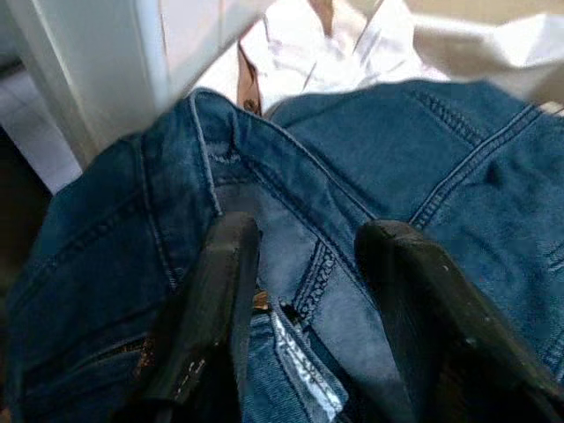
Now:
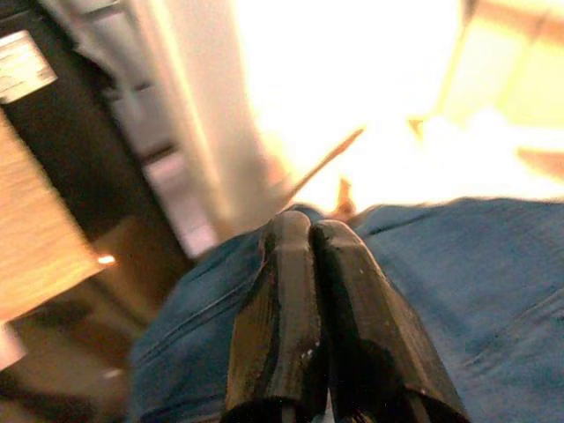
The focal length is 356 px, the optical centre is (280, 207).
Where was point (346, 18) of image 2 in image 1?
out of view
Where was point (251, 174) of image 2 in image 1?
[135, 69]
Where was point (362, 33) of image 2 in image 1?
out of view
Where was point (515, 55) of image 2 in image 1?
out of view
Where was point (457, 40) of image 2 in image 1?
out of view
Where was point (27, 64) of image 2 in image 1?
out of view
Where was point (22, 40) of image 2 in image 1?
out of view
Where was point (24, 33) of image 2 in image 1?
out of view
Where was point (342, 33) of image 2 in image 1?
out of view
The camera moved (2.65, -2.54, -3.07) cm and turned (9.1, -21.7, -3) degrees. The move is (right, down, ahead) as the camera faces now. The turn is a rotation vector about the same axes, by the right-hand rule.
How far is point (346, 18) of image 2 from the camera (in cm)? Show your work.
In image 1: out of view, so can't triangulate
Depth ≈ 22.7 cm
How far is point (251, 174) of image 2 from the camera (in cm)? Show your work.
In image 1: (135, 69)
Lens distortion: small
Corrected for the turn = (135, 69) rotated by (-9.1, 21.7, 3) degrees = (285, 135)
Disparity in y = 135 − 174 = -39 px
Pixels from centre = 135 − 207 = -72 px
Depth = (focal length × move down − pixels from centre × move ahead) ÷ disparity = (356 × (-2.54) − (-72) × (-3.07)) ÷ (-39) = (-904.24 − 221.04) ÷ (-39) = -1125.28 ÷ (-39) = 28.9 cm
